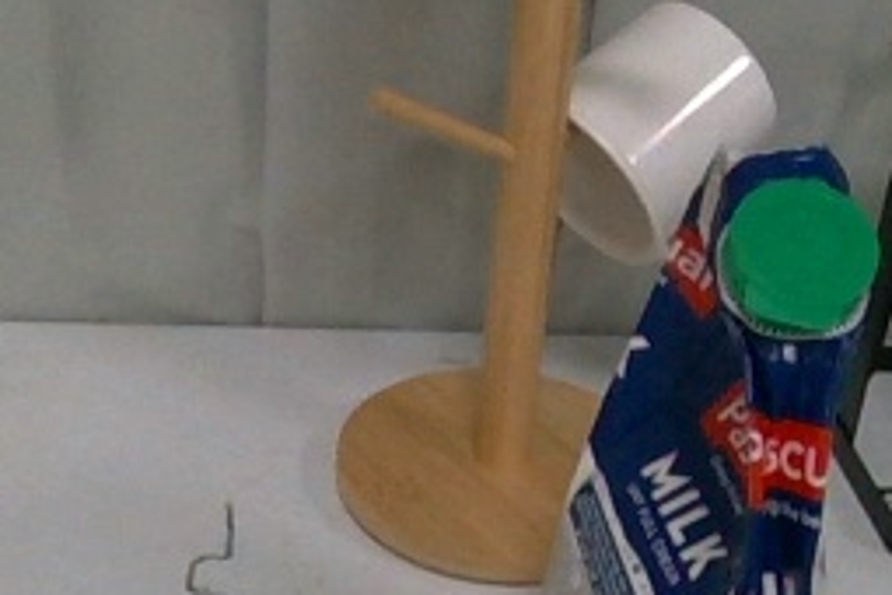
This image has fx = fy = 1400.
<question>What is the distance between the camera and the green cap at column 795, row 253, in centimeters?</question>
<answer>27.8</answer>
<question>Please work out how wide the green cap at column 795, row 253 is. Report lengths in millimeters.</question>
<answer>29</answer>
